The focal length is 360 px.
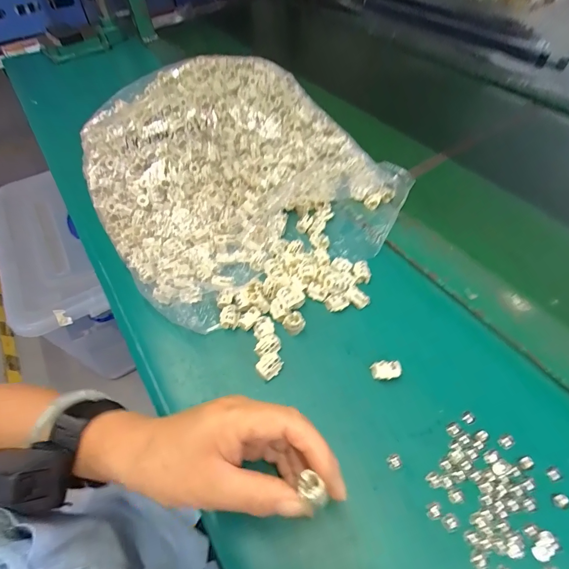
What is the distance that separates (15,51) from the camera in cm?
87.2

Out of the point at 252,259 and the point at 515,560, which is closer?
the point at 515,560

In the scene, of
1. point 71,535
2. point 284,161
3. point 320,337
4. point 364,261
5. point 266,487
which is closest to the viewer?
point 266,487

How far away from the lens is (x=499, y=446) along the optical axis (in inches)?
11.30

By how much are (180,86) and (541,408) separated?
1.865ft

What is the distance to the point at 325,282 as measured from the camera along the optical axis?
0.372m

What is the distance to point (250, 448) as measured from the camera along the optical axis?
0.243 m

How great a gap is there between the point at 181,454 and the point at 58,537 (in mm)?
104

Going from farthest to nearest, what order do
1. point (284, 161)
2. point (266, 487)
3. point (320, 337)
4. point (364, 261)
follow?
point (284, 161)
point (364, 261)
point (320, 337)
point (266, 487)

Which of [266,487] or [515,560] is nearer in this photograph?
[266,487]

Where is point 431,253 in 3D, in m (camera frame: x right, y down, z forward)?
(0.172, -0.037, 0.418)

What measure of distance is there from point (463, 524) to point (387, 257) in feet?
0.832

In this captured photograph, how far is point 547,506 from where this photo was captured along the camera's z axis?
26.1 centimetres

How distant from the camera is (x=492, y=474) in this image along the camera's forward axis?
0.275 m

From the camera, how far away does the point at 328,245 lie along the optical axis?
1.399 feet

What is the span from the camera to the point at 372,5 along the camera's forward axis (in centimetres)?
97.5

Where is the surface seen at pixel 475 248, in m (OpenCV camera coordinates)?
(0.236, -0.045, 0.442)

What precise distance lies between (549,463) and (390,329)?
0.517 feet

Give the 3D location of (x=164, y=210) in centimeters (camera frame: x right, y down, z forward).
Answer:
(-14.3, -8.9, 42.3)

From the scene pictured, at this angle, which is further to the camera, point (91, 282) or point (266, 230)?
point (91, 282)

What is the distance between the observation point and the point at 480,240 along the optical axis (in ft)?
1.473

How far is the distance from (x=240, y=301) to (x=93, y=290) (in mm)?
653

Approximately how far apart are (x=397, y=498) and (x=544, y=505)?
10.6 cm
